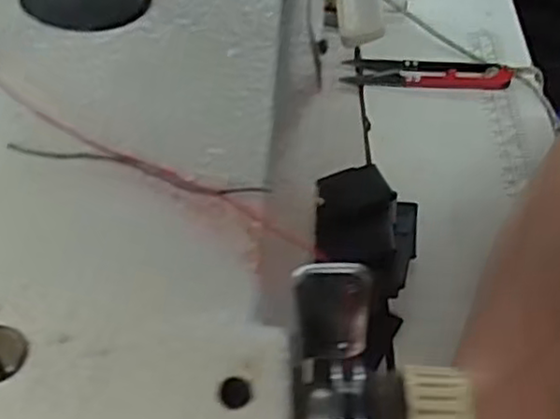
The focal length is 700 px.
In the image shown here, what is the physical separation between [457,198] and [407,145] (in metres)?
0.047

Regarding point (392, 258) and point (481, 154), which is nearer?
point (392, 258)

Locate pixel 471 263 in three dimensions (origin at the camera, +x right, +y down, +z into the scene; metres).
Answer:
(0.099, 0.028, 0.356)

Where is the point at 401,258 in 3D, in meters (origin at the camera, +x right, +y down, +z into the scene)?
(0.055, 0.022, 0.316)

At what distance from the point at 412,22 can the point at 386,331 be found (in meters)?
0.230

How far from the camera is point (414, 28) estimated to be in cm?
46.5

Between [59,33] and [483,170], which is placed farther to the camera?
[483,170]

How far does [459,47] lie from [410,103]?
0.198ft

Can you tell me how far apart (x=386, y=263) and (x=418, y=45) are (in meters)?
0.200

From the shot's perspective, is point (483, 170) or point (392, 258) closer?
point (392, 258)

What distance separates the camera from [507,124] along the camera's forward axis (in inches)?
16.69

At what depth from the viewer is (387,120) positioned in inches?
16.52

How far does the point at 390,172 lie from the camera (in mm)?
395

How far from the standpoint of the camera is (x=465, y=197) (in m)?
0.384

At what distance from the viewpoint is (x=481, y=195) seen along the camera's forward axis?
384 mm

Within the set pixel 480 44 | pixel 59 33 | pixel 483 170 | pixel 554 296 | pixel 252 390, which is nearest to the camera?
pixel 252 390

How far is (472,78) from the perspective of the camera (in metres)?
0.441

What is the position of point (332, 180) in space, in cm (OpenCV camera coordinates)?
(2.9, -1.6, 38.4)

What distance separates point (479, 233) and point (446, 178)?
42mm

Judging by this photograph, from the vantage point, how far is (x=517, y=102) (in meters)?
0.436

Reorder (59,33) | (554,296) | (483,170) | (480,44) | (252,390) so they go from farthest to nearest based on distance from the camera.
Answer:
(480,44) > (483,170) > (554,296) > (59,33) > (252,390)

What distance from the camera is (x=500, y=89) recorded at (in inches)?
17.33

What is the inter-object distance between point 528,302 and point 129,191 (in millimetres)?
242
